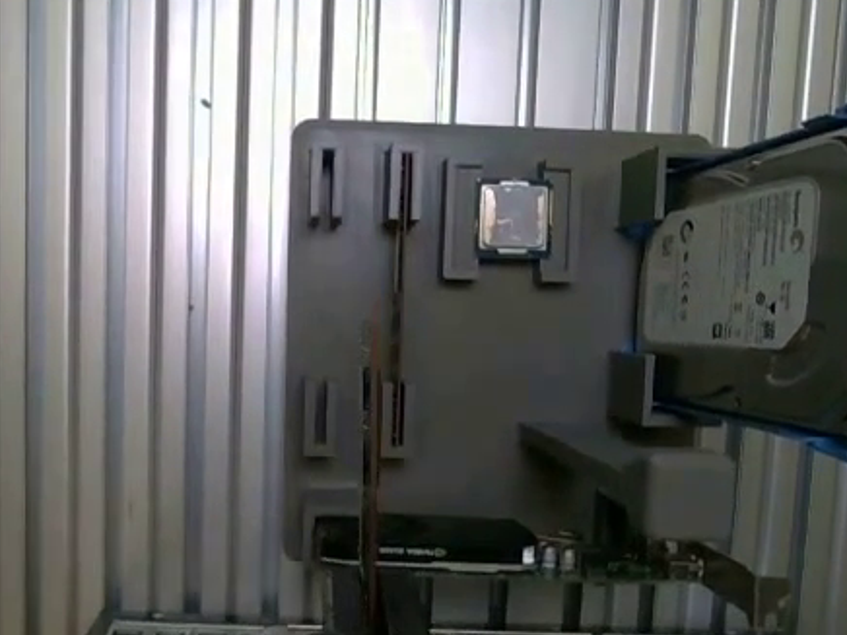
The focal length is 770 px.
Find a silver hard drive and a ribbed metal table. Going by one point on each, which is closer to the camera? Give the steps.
Silver hard drive: at (756, 290), depth ~ 28.2 cm
Ribbed metal table: at (119, 298), depth ~ 37.5 cm
Comparison: 28.2 < 37.5
Closer: silver hard drive
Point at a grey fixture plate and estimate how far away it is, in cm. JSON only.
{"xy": [467, 395], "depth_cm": 37.6}
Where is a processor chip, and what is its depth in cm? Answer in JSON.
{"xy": [513, 222], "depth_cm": 35.7}
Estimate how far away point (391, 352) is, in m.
0.369
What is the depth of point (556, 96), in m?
0.373
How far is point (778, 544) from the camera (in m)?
0.398
